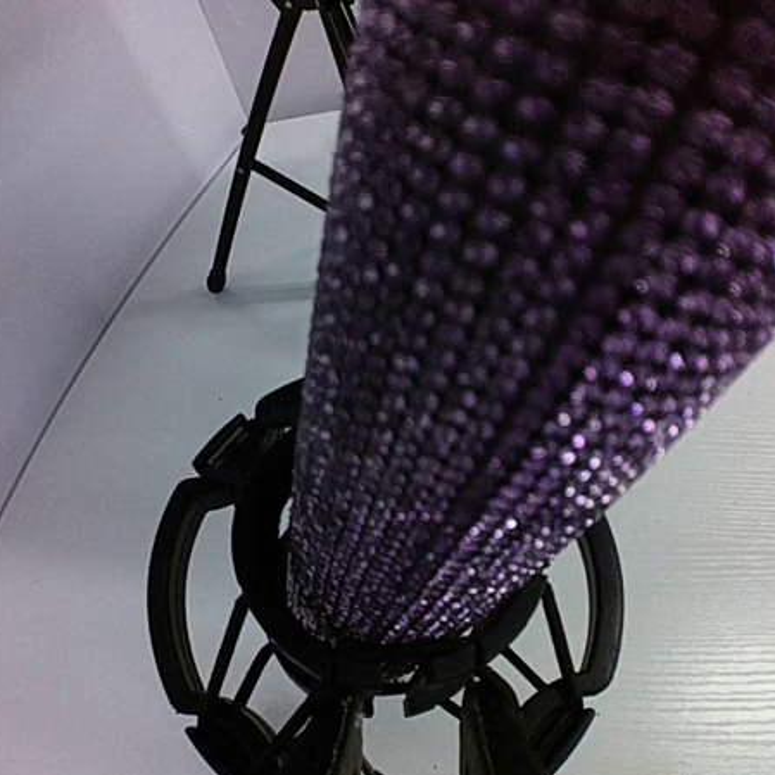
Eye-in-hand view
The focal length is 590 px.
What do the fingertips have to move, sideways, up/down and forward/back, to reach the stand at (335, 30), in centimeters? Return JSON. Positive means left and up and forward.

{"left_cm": 4.5, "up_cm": 15.8, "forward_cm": 29.3}

